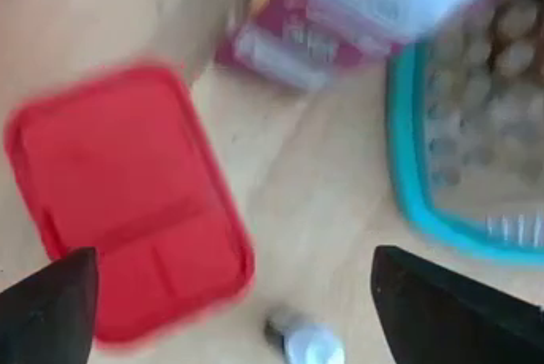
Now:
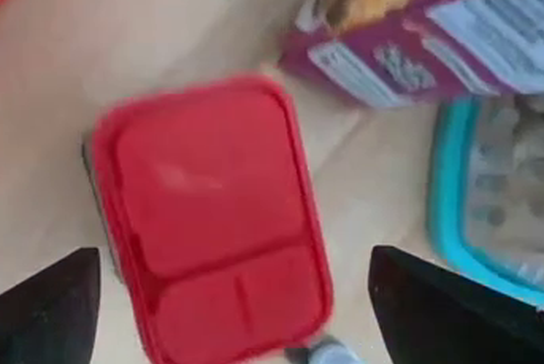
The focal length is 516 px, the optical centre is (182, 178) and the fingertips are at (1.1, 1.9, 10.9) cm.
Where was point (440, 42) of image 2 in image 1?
[320, 7]
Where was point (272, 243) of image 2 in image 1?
[181, 207]
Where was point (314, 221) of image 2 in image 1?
[223, 183]
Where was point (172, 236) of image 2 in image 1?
[82, 208]
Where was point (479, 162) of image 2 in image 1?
[429, 127]
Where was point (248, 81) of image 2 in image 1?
[140, 69]
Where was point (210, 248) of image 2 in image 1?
[121, 217]
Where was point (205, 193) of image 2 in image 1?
[107, 166]
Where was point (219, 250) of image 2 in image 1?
[126, 215]
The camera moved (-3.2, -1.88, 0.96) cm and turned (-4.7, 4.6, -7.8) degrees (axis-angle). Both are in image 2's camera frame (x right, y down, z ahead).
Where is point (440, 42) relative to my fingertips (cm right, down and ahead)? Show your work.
Same point in image 1: (320, 7)
Lens distortion: small
With the camera's turn undone = (320, 7) rotated by (4.7, -4.6, 7.8) degrees = (305, -19)
Disparity in x = 305 − 440 = -135 px
Pixels from centre = 305 − 182 = 123 px
Depth = (focal length × move right − pixels from centre × move ahead) / disparity = (516 × (-3.2) − 123 × 0.96) / (-135) = (-1651.2 − 118.08) / (-135) = -1769.28 / (-135) = 13.1 cm
Right of the camera = (x − centre x) × depth / focal length = (440 − 182) × 13.1 / 516 = 6.5 cm
Down from the camera = (y − centre y) × depth / focal length = (42 − 178) × 13.1 / 516 = -3.5 cm
From the fingertips = (right, down, depth) − fingertips = (6.5, -3.5, 13.1) − (1.1, 1.9, 10.9) = (5.4, -5.4, 2.2) cm
Is that point where the fingertips would close? no
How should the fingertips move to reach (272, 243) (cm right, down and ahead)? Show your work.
Same point in image 1: (181, 207)
Lens distortion: small
With the camera's turn undone = (181, 207) rotated by (4.7, -4.6, 7.8) degrees = (139, 162)
Disparity in x = 139 − 272 = -133 px
Pixels from centre = 139 − 182 = -43 px
Depth = (focal length × move right − pixels from centre × move ahead) / disparity = (516 × (-3.2) − (-43) × 0.96) / (-133) = (-1651.2 − (-41.28)) / (-133) = -1609.92 / (-133) = 12.1 cm
Right of the camera = (x − centre x) × depth / focal length = (272 − 182) × 12.1 / 516 = 2.1 cm
Down from the camera = (y − centre y) × depth / focal length = (243 − 178) × 12.1 / 516 = 1.5 cm
From the fingertips = (right, down, depth) − fingertips = (2.1, 1.5, 12.1) − (1.1, 1.9, 10.9) = (1.0, -0.4, 1.2) cm
Is that point where the fingertips would close? maybe
